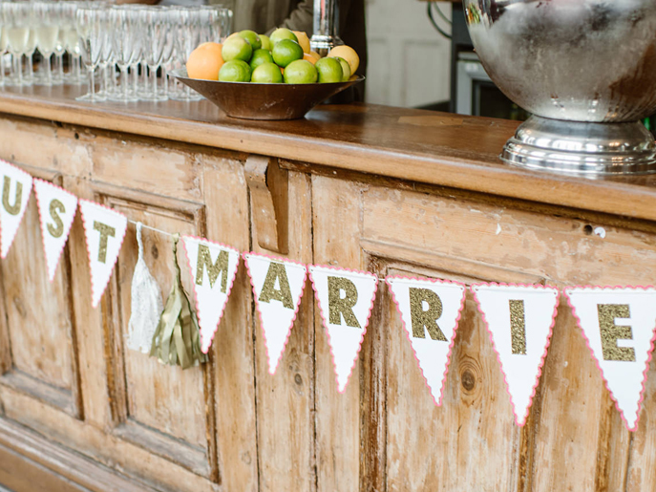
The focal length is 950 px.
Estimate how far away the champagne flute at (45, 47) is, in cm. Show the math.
Edge pixels: (43, 0), (51, 84)
Real size ≈ 19.8 cm
Apparent size = √((51 − 43)² + (84 − 0)²) = 84 px
Depth = focal length × real size ÷ apparent size = 950 × 19.8 ÷ 84 = 223.9 cm
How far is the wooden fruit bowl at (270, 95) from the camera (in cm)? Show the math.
Edge pixels: (177, 81), (363, 82)
Real size ≈ 32.2 cm
Apparent size = √((363 − 177)² + (82 − 81)²) = 186 px
Depth = focal length × real size ÷ apparent size = 950 × 32.2 ÷ 186 = 164.5 cm
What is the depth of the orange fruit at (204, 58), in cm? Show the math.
Edge pixels: (206, 42), (206, 79)
Real size ≈ 6.6 cm
Apparent size = 79 − 42 = 37 px
Depth = focal length × real size ÷ apparent size = 950 × 6.6 ÷ 37 = 169.5 cm
